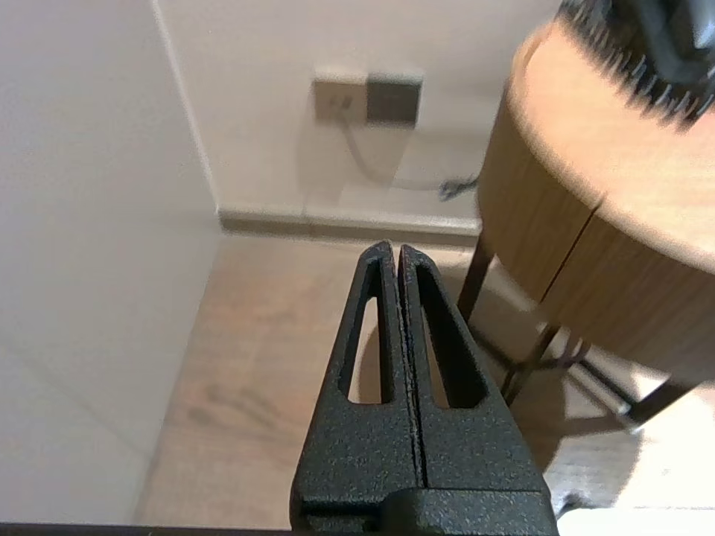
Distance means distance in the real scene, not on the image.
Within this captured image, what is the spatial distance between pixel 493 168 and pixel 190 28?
0.51 m

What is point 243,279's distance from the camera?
1.01 m

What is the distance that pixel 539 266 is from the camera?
44.3cm

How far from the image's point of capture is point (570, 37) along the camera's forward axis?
1.647ft

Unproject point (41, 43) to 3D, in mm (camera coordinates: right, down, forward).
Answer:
(-311, -221, 483)

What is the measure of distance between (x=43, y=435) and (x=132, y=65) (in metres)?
0.47

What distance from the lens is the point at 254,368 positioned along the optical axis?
88.7cm

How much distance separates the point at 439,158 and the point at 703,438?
0.65 meters

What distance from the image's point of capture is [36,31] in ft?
1.57

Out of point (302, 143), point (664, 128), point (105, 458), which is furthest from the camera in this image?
point (302, 143)

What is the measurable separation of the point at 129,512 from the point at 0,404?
354mm

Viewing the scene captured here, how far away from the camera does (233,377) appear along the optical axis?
2.874 feet

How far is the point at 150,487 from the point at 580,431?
2.340 ft

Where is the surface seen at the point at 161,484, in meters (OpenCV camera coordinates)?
(-0.309, 0.344, 0.769)

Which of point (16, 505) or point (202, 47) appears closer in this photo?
point (16, 505)

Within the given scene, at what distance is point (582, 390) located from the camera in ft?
2.84

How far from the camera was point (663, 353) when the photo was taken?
1.330 feet

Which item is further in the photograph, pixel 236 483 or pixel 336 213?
pixel 336 213

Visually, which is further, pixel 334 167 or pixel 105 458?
pixel 334 167

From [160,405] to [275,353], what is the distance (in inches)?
8.42

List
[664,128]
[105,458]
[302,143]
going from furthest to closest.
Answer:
1. [302,143]
2. [105,458]
3. [664,128]

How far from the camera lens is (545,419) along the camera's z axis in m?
0.84

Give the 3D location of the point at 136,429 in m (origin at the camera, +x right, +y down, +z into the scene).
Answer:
(-0.334, 0.245, 0.738)
